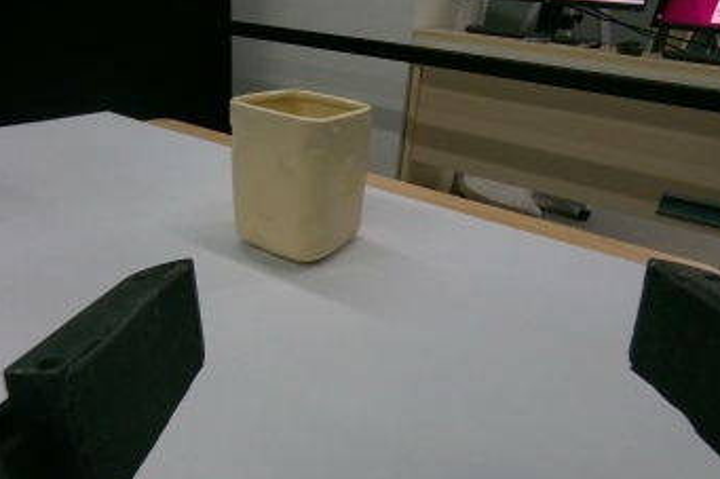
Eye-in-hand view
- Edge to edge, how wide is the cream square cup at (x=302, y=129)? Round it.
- 9 centimetres
